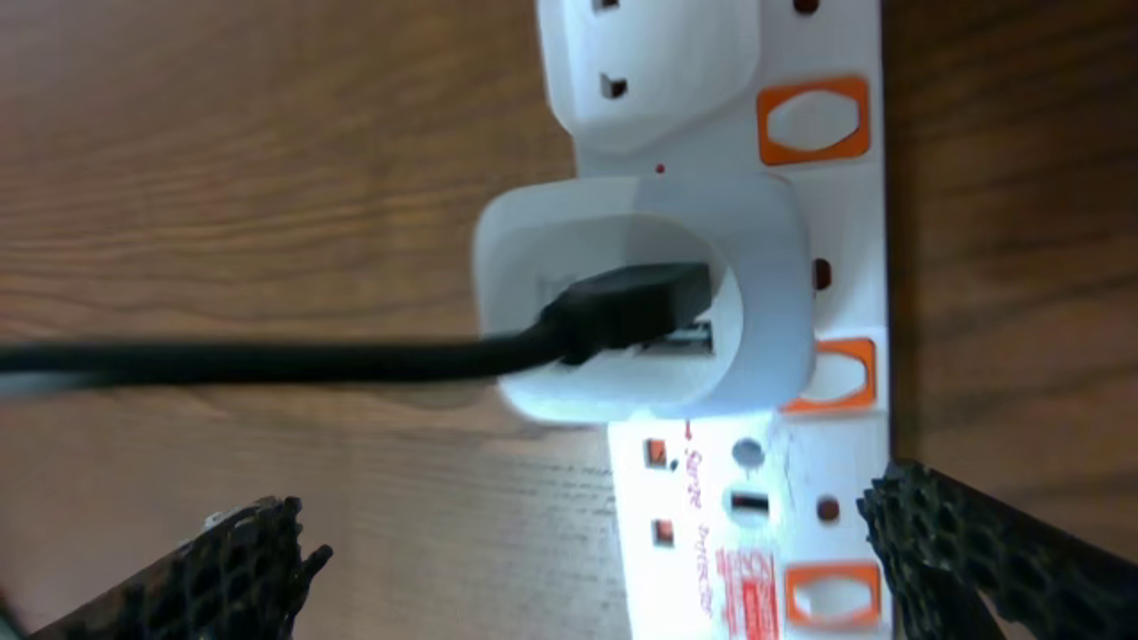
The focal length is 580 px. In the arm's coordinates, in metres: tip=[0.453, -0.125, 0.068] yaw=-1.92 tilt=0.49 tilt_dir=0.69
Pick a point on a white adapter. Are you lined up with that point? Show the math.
White adapter: pixel (571, 230)
Where the gripper would land: (659, 417)
Offset right in the picture ~ -0.008 m
Offset up in the picture ~ 0.048 m
Picture right, in the arm's axes = (cos(yaw), sin(yaw)) = (cos(-1.92), sin(-1.92)) = (-0.342, -0.940)
Picture up, in the arm's axes = (-sin(yaw), cos(yaw)) = (0.940, -0.342)
Move = offset right * picture right + offset up * picture up = -0.008 * (-0.342, -0.940) + 0.048 * (0.940, -0.342) = (0.048, -0.009) m
Target = tip + move = (0.453, -0.125) + (0.048, -0.009) = (0.501, -0.134) m
Distance to move = sqrt(0.048**2 + (-0.009)**2) = 0.049 m
Lined up (within 0.02 m)? 0.049 >= 0.02, so no
